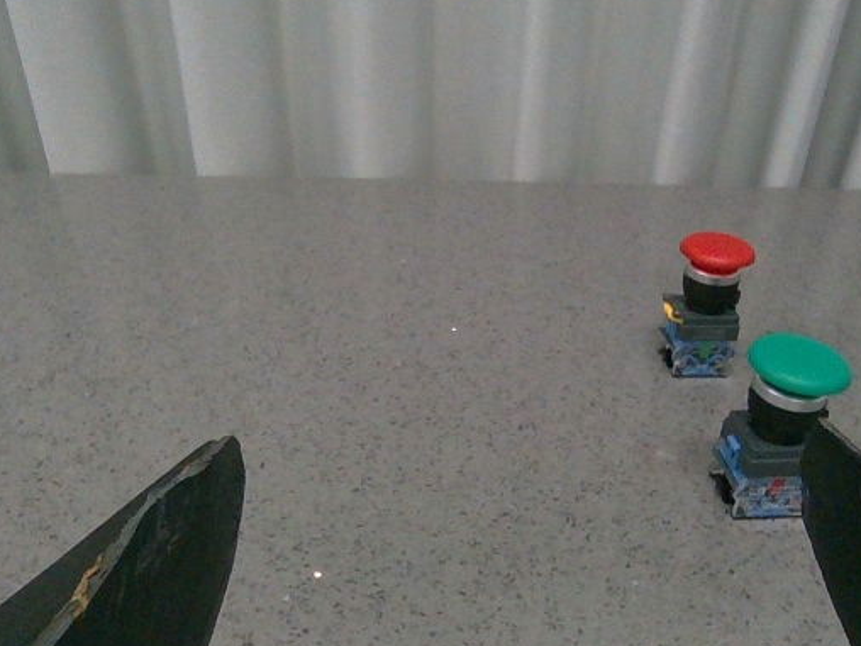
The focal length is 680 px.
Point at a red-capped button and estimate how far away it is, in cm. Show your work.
Position in the image: (714, 253)
Opposite edges: (680, 246), (753, 260)
Size in the image = √((753 - 680)² + (260 - 246)²) = 74 px
True size ≈ 3.7 cm
Distance = focal length × true size / size in the image = 680 × 3.7 / 74 = 34.0 cm
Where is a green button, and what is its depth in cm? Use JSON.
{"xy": [800, 367], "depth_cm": 26.7}
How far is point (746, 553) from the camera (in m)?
0.28
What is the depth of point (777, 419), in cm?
27.4
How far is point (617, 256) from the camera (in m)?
0.53
